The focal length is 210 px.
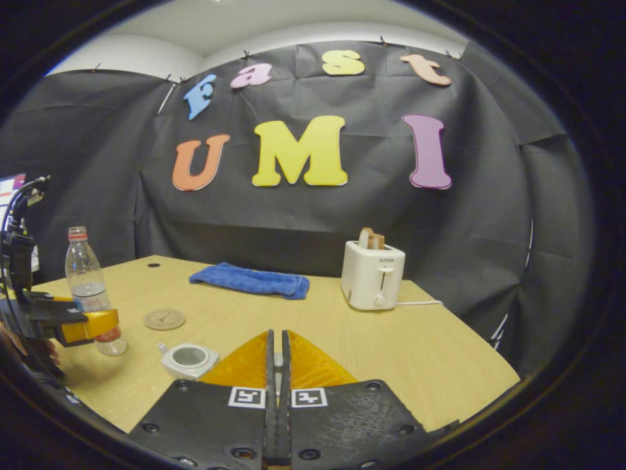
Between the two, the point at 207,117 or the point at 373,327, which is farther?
the point at 207,117

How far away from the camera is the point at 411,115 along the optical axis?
1.803ft

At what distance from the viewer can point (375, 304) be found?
0.446 meters

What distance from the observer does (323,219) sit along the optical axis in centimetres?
68.0

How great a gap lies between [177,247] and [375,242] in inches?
33.05

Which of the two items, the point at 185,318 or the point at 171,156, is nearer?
the point at 185,318

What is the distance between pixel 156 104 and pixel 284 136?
1.057 meters

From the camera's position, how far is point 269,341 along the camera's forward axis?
0.118m

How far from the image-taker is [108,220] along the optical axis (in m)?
0.658

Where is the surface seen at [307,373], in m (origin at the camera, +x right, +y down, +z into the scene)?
(0.000, 0.080, 0.085)

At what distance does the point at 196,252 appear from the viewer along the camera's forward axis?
2.573 ft

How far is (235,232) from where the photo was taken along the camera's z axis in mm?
741

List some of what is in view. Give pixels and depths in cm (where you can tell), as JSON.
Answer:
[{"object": "toaster", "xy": [370, 274], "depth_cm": 44.4}, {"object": "blue cloth", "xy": [250, 281], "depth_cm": 57.1}, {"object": "bottle", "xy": [90, 287]}]

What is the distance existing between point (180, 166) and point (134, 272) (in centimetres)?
61.6

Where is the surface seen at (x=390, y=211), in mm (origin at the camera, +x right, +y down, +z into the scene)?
(249, -85, 622)

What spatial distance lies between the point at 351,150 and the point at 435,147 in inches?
11.66

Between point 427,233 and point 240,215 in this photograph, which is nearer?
point 427,233

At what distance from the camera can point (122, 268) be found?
53.8cm
